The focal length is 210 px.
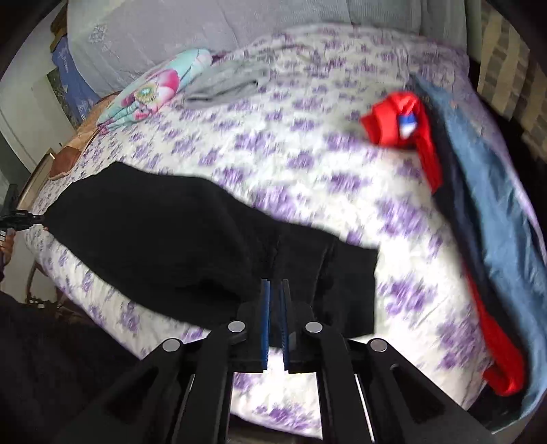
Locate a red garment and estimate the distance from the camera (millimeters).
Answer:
[403, 120], 230 millimeters

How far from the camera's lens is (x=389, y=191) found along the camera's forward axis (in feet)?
0.78

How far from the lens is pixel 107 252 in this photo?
245 millimetres

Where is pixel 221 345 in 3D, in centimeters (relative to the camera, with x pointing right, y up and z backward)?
(-1.9, -3.9, -6.4)

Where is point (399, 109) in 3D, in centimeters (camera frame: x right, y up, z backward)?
(17.8, 17.6, -22.5)

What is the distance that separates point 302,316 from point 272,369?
12.1 cm

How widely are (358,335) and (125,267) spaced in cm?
29.3

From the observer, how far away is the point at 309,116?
354 millimetres

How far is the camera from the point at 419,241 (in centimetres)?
19.6

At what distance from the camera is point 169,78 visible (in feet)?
1.70

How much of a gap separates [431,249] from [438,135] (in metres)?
0.17

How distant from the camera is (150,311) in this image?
0.689ft

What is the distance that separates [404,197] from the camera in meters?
0.23

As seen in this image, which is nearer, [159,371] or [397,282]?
[159,371]

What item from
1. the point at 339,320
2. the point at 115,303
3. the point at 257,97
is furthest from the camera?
the point at 257,97

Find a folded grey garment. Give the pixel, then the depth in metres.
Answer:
[232,81], 0.418 metres

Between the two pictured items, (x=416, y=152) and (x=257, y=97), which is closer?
(x=416, y=152)

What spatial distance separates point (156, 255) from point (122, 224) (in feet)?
0.33

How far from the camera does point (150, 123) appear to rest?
497 mm
